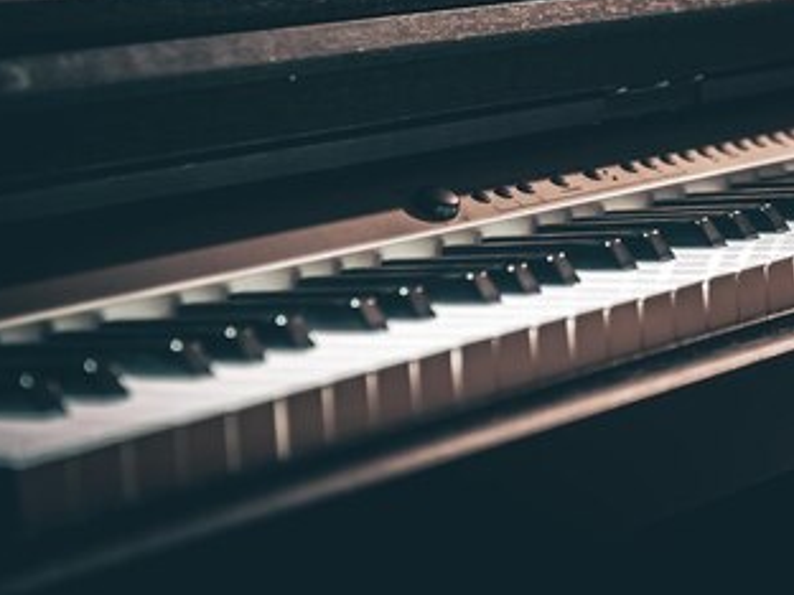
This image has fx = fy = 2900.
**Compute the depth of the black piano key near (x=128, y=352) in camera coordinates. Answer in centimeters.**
104.6

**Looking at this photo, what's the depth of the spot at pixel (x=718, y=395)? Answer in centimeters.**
116.6

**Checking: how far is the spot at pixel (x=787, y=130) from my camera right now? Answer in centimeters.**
143.2

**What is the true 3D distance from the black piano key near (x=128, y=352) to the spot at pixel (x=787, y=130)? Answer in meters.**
0.462

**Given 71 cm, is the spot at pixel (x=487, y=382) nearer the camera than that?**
No

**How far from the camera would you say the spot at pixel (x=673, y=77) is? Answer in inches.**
53.4

